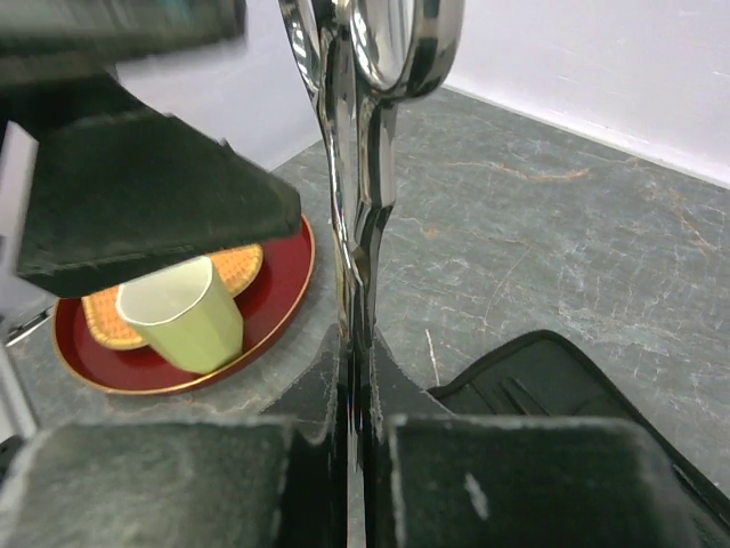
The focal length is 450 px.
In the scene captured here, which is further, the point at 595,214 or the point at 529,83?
the point at 529,83

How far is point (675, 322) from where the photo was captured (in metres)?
0.41

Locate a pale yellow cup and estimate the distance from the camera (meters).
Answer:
(184, 314), 0.348 meters

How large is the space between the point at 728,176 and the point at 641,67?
0.530ft

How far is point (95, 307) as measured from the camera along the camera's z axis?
48.3 centimetres

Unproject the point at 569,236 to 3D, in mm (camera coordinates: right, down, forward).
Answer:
(229, -42, 491)

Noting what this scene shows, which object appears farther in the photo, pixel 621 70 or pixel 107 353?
pixel 621 70

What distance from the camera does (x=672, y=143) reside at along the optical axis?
54.6 centimetres

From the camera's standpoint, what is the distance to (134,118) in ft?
0.43

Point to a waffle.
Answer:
[111,313]

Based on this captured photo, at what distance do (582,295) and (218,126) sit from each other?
20.58 inches

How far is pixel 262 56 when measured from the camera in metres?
0.63

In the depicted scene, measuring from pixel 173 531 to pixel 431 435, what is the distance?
0.02m

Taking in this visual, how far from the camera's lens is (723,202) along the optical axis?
49.2 cm

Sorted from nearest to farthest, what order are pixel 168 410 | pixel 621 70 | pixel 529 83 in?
1. pixel 168 410
2. pixel 621 70
3. pixel 529 83

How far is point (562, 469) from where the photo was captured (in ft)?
0.11

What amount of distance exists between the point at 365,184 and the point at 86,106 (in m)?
0.10

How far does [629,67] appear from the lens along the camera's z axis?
0.53 metres

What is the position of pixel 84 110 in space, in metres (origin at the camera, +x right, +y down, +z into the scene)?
(-0.083, -0.049, 0.133)
